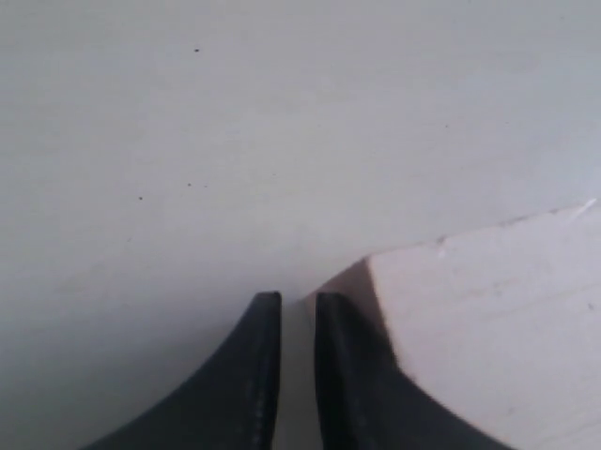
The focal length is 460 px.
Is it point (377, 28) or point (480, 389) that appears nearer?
point (480, 389)

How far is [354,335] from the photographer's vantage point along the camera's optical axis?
93mm

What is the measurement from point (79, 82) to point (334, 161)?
108 millimetres

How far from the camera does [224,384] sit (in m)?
0.075

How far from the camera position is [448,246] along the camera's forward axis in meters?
0.101

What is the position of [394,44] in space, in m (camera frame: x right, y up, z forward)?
(0.045, 0.075, 0.217)

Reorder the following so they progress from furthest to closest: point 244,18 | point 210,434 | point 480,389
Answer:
point 244,18 → point 480,389 → point 210,434

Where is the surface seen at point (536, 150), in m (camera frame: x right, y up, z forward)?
(0.108, 0.024, 0.212)

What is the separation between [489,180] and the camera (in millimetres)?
203

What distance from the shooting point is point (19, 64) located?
0.185 metres

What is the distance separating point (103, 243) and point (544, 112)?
0.658ft

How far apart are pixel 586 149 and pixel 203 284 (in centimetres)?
18.3

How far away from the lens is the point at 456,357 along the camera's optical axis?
0.305ft

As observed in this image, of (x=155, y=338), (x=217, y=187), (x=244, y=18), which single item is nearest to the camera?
(x=155, y=338)

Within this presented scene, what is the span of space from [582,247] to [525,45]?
6.28 inches

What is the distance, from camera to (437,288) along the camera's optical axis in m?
0.097

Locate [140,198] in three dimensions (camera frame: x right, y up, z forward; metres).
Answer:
(-0.060, 0.002, 0.176)

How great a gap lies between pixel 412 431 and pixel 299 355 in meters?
0.109

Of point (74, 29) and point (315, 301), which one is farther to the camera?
point (74, 29)

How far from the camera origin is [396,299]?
0.314ft

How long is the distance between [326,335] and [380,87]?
14.0 centimetres

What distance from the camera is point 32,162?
173 mm

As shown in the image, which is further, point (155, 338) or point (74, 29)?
point (74, 29)
